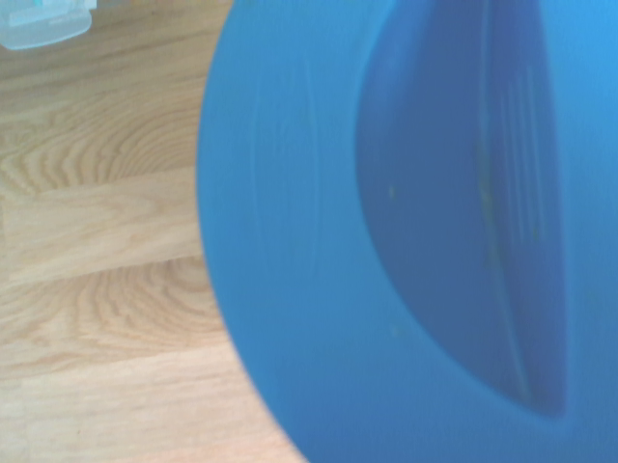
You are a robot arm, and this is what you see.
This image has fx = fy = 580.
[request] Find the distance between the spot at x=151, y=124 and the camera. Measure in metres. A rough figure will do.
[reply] ~0.34 metres
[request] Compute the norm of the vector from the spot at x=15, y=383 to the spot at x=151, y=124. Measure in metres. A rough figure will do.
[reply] ~0.16 metres
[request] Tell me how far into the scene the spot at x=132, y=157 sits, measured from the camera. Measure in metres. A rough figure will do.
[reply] ~0.34 metres
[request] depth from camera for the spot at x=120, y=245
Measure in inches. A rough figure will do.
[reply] ~13 inches
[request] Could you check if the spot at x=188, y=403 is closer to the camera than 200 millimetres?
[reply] no
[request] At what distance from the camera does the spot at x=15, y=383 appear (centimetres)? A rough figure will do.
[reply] ~32 centimetres
